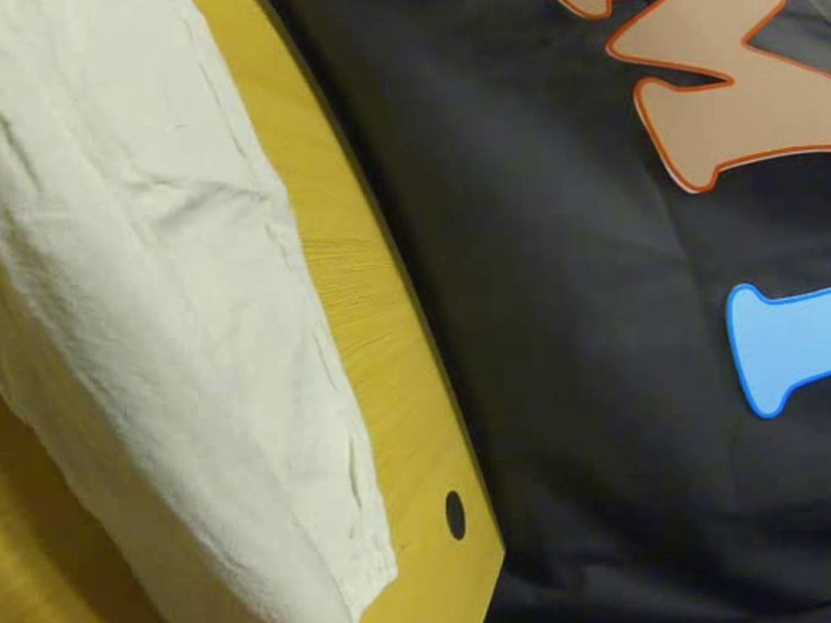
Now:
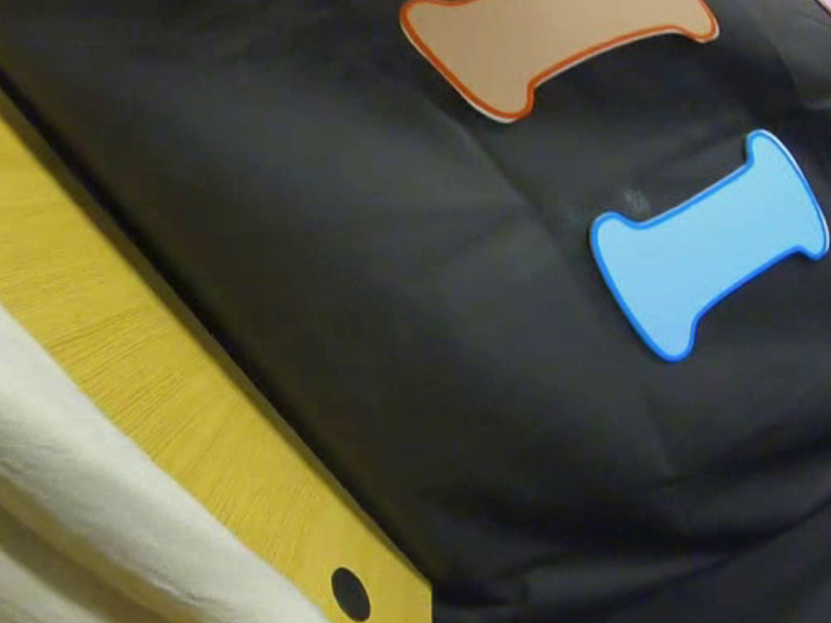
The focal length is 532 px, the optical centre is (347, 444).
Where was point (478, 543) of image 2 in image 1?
[560, 519]
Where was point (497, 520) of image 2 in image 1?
[580, 506]
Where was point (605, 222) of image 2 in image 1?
[742, 291]
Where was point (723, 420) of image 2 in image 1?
[788, 480]
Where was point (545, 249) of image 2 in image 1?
[690, 297]
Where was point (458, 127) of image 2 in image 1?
[654, 186]
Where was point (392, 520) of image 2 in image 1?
[497, 480]
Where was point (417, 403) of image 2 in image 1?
[556, 385]
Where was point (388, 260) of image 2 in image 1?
[574, 269]
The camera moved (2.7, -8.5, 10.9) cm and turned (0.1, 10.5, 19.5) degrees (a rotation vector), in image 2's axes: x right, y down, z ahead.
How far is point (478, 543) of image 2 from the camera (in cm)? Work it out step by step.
Same point in image 1: (560, 519)
Lens distortion: too large to triangulate
Depth: about 56.8 cm
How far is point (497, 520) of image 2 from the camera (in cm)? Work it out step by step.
Same point in image 1: (580, 506)
Lens distortion: too large to triangulate
Depth: about 54.5 cm
